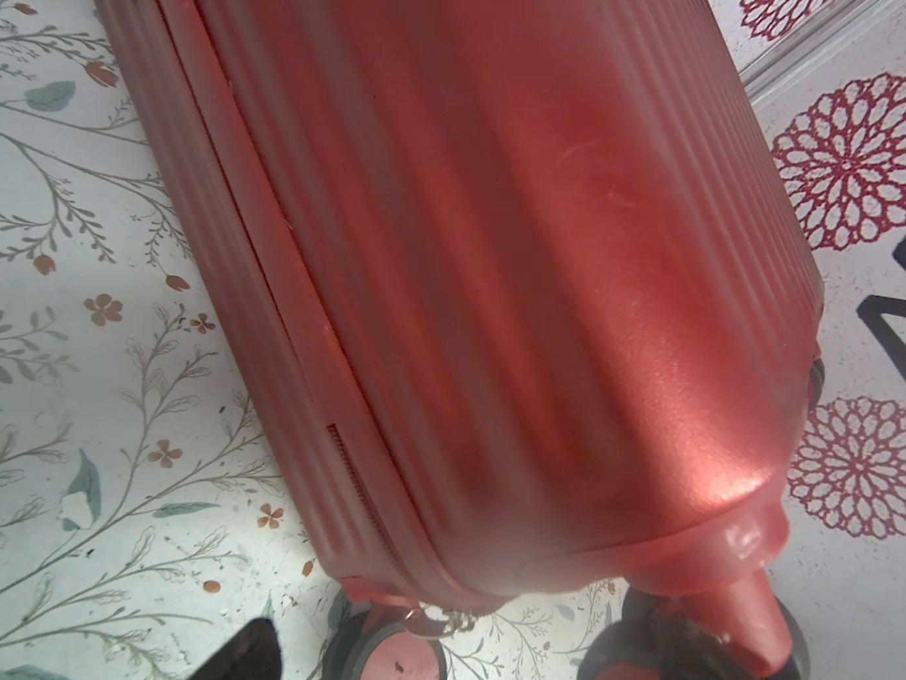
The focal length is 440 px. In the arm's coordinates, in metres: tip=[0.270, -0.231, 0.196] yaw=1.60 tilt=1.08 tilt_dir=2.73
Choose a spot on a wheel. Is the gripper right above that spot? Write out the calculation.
Wheel: at (382, 667)
Where the gripper would land: (251, 629)
Offset right in the picture ≈ 0.053 m
Offset up in the picture ≈ -0.016 m
Picture right, in the arm's axes = (cos(yaw), sin(yaw)) = (cos(1.60), sin(1.60)) = (-0.029, 1.000)
Picture up, in the arm's axes = (-sin(yaw), cos(yaw)) = (-1.000, -0.029)
Move = offset right · picture right + offset up · picture up = 0.053 · (-0.029, 1.000) + (-0.016) · (-1.000, -0.029) = (0.014, 0.053) m
New position = tip + move = (0.270, -0.231) + (0.014, 0.053) = (0.284, -0.178) m
Length of the move = √(0.014² + 0.053²) = 0.055 m
Lined up (within 0.02 m)? 0.055 ≥ 0.02, so no
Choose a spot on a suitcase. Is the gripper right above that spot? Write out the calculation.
Suitcase: at (487, 217)
Where the gripper would land: (251, 629)
Offset right in the picture ≈ -0.016 m, after correcting for the viewing angle (in raw pixels, the point is right of the landing spot)
Offset up in the picture ≈ 0.088 m
Picture right, in the arm's axes = (cos(yaw), sin(yaw)) = (cos(1.60), sin(1.60)) = (-0.029, 1.000)
Picture up, in the arm's axes = (-sin(yaw), cos(yaw)) = (-1.000, -0.029)
Move = offset right · picture right + offset up · picture up = -0.016 · (-0.029, 1.000) + 0.088 · (-1.000, -0.029) = (-0.088, -0.019) m
New position = tip + move = (0.270, -0.231) + (-0.088, -0.019) = (0.182, -0.250) m
Length of the move = √((-0.088)² + (-0.019)²) = 0.090 m
Lined up (within 0.02 m)? 0.090 ≥ 0.02, so no
